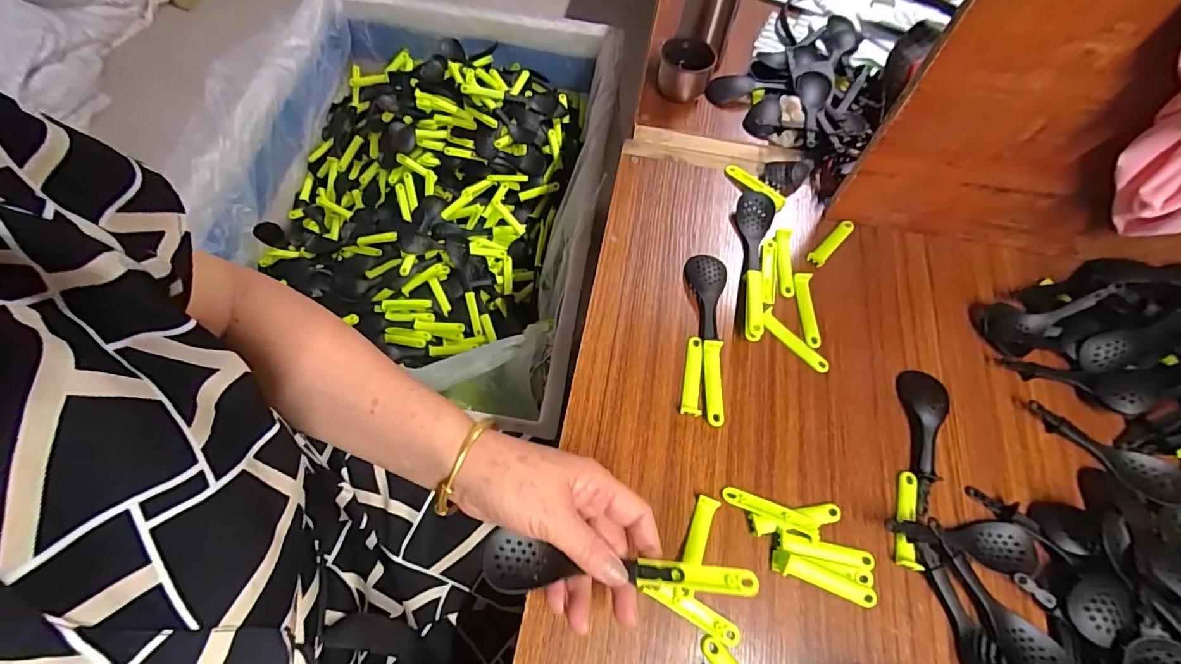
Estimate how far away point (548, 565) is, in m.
0.322
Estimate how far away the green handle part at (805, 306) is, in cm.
48.5
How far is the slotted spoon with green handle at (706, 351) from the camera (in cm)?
46.3
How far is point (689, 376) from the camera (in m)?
0.443
